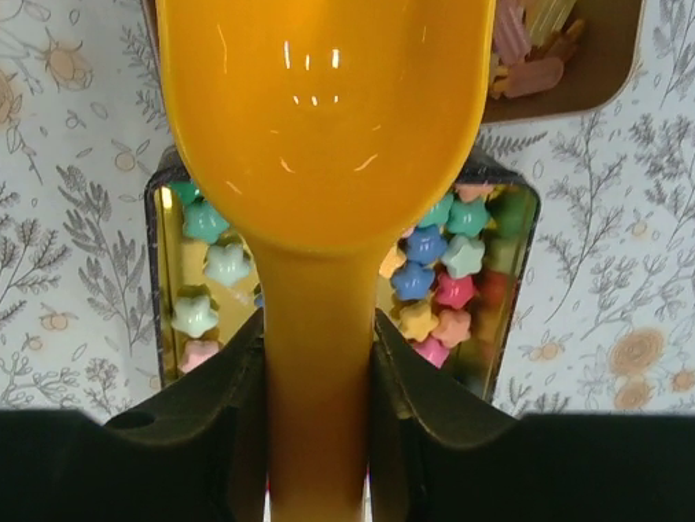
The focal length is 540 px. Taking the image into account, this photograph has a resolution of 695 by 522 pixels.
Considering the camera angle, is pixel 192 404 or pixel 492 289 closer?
pixel 192 404

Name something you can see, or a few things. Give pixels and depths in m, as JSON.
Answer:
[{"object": "orange scoop", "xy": [326, 66], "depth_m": 0.107}]

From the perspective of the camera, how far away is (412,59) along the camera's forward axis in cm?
10.4

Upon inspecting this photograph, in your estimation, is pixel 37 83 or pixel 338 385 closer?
pixel 338 385

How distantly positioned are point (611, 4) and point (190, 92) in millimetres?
199

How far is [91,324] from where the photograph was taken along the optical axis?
287mm

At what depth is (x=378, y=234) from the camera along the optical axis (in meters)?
0.102

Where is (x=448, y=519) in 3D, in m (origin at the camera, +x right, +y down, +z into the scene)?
(0.011, 0.027, 0.057)

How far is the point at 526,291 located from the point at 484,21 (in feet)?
0.846

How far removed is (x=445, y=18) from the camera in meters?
0.100

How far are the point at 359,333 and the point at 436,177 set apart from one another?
0.111 ft

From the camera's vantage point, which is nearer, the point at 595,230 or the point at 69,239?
the point at 69,239

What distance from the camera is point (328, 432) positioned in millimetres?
112

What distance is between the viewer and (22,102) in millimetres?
231

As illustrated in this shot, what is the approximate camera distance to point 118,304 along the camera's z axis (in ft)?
0.934

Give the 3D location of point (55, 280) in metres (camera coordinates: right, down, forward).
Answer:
(-0.151, 0.010, 0.272)

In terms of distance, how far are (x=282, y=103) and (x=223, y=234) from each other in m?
0.169

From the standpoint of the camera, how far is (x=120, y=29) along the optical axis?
8.87 inches
